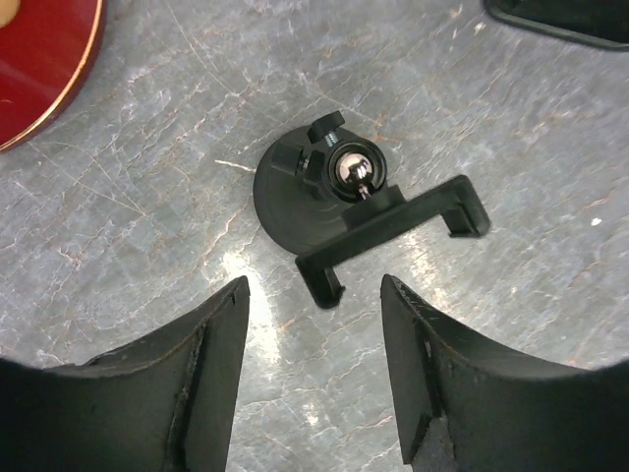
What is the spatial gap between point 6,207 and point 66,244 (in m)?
0.056

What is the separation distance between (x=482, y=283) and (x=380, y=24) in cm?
24.3

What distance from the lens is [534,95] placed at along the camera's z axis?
33.8cm

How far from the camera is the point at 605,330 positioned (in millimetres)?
353

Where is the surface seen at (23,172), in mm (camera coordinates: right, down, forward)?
(-245, -53, 314)

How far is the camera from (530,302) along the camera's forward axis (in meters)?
0.347

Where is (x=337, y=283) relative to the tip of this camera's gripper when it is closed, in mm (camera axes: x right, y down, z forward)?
(9, -1, 1)

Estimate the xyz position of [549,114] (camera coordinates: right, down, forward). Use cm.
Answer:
(20.5, -10.9, 34.0)

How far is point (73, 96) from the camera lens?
305mm

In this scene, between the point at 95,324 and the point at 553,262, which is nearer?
the point at 95,324

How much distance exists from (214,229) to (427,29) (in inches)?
9.87

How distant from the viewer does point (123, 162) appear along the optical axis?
319 millimetres

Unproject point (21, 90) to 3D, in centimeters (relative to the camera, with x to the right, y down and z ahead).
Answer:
(-24.0, -11.8, 30.7)

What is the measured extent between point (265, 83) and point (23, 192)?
0.220 meters

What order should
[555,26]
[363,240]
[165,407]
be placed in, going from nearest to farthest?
[165,407], [363,240], [555,26]

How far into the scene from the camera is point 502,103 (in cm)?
33.7

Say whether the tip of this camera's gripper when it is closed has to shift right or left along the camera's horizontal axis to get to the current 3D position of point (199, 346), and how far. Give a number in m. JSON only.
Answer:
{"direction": "left", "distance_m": 0.026}

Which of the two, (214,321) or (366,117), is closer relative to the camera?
(214,321)

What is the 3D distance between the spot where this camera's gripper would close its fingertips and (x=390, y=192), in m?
0.047

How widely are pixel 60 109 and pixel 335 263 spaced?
11.28 inches

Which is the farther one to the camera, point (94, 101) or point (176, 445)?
point (94, 101)

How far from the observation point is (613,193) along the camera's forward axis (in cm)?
34.7

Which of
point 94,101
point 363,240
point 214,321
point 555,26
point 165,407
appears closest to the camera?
point 165,407

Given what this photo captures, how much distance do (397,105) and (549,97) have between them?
13.8 centimetres

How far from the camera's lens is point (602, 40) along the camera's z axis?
339mm

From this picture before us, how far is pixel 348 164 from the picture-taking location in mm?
156

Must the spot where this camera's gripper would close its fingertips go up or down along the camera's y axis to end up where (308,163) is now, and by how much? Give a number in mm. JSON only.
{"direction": "up", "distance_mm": 53}
